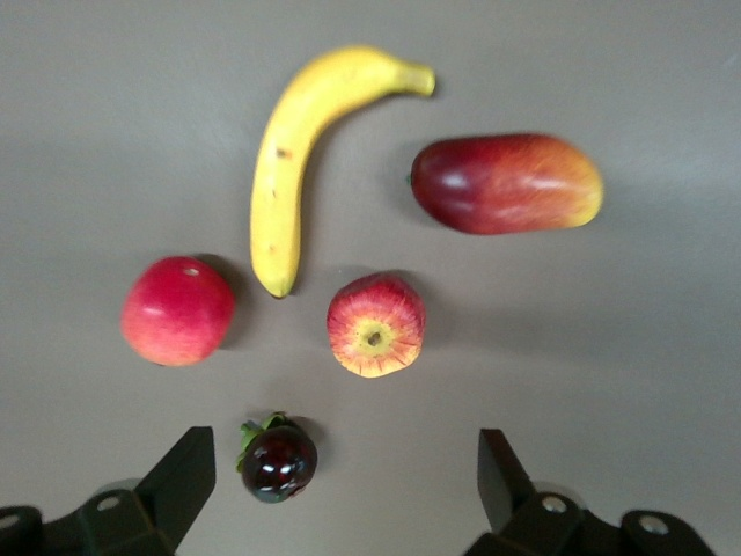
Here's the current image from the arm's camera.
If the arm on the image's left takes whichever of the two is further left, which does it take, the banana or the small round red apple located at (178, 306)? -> the small round red apple
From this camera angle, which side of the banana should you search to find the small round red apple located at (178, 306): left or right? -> left
